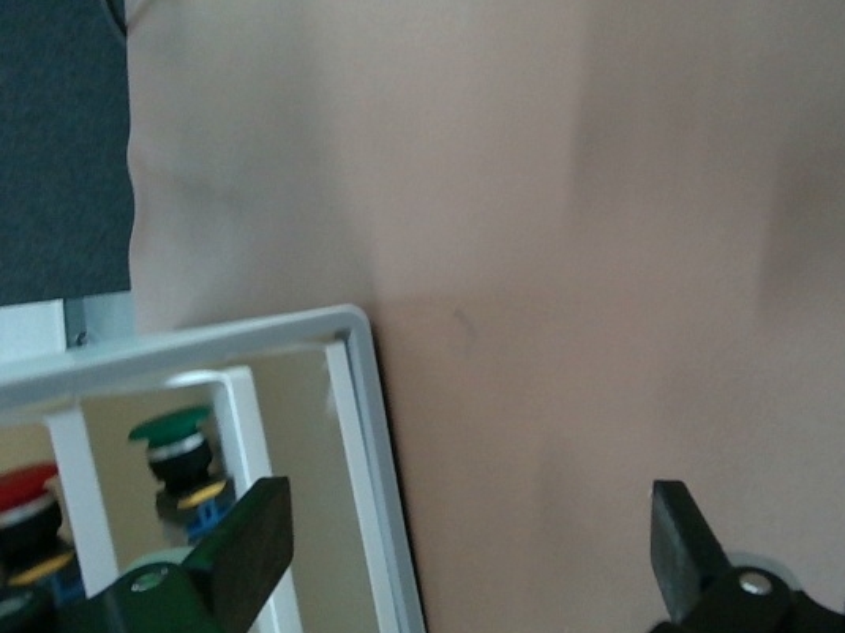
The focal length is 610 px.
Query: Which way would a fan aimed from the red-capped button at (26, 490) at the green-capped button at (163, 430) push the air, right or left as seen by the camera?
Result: right
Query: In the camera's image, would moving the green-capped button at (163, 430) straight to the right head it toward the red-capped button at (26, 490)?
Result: no
